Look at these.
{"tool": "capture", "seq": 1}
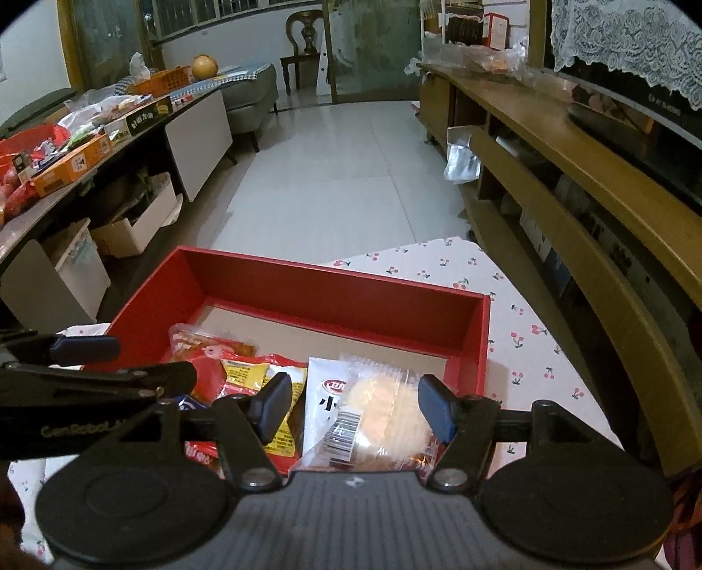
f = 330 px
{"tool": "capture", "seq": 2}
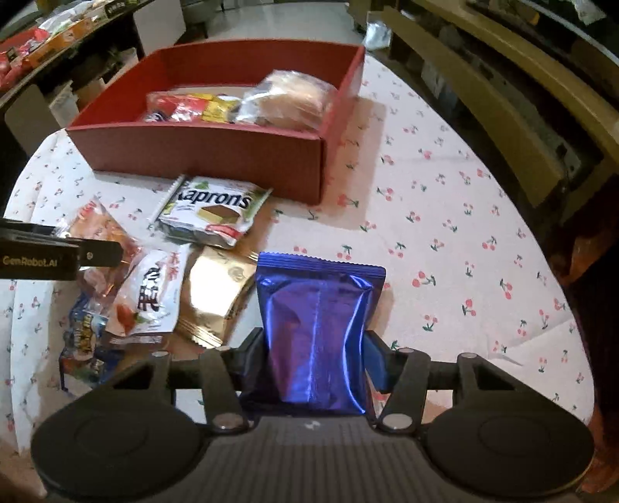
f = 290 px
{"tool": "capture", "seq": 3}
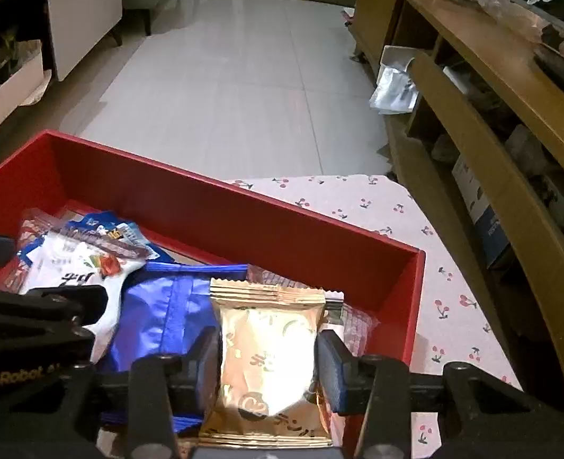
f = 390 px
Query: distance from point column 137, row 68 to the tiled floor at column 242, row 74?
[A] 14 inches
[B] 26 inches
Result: A
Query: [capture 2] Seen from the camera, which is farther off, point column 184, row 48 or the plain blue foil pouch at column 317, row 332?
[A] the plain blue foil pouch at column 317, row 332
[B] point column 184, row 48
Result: B
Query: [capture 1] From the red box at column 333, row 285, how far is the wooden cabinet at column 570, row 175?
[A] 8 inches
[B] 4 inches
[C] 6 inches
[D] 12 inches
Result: D
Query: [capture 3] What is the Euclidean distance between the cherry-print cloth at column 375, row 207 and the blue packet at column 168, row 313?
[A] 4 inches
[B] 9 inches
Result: B
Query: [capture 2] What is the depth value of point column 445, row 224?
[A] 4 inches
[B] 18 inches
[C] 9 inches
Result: C
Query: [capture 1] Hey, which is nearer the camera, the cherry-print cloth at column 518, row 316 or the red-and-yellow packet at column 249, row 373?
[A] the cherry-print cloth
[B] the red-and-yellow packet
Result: B
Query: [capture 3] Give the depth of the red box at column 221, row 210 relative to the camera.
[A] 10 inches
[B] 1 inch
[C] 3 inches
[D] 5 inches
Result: A
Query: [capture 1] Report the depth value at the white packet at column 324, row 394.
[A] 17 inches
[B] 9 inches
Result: B
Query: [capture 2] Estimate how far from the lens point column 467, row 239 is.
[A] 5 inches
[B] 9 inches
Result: B
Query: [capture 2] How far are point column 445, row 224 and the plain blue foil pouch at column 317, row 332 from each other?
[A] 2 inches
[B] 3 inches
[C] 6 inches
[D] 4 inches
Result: C
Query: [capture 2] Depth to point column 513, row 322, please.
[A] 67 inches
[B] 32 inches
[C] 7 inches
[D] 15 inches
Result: C
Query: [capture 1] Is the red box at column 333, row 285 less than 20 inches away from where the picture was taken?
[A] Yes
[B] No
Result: A
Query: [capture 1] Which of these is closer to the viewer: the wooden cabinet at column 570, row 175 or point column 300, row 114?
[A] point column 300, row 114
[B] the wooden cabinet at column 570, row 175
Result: B
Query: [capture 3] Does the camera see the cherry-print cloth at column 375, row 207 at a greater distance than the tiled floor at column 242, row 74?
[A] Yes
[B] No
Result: B
